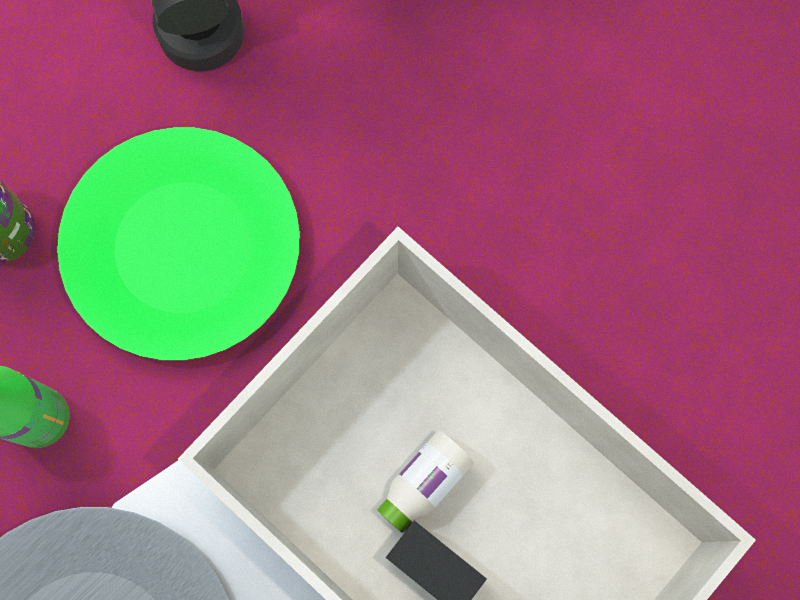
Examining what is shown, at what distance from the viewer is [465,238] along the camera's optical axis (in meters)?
1.08

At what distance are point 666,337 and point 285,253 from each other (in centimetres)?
36.0

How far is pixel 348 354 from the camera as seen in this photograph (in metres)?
1.05

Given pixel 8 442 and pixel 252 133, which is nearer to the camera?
pixel 8 442

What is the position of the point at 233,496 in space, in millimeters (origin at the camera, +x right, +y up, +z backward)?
(-132, -156, -909)

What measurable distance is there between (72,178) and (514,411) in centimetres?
47.1

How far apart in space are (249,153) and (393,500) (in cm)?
34.8

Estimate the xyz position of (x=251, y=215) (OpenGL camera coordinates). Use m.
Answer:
(-0.139, 0.079, -1.073)

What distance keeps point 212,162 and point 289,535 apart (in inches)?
13.91

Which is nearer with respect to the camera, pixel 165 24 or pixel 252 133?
pixel 165 24

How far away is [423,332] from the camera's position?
1.05 m

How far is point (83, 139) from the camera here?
3.591 ft

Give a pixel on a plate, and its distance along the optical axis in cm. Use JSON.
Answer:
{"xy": [178, 243], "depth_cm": 106.9}

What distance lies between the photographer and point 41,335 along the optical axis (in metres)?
1.05

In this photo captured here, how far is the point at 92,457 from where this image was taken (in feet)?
3.38

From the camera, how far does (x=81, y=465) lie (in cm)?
102.7

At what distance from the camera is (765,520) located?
3.351ft
